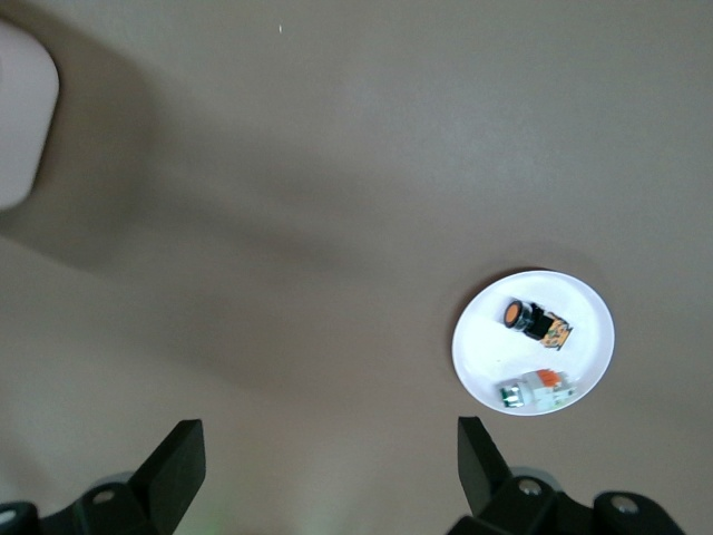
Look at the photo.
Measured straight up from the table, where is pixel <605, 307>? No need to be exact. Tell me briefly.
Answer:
Relative to the table, the height of pixel <605, 307> is 2 cm.
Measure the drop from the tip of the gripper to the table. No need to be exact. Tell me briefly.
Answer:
The fingertips are 35 cm off the table.
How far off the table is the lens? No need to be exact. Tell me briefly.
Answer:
The lens's height over the table is 49 cm.
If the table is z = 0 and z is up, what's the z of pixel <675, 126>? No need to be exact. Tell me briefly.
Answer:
Relative to the table, the height of pixel <675, 126> is 0 cm.
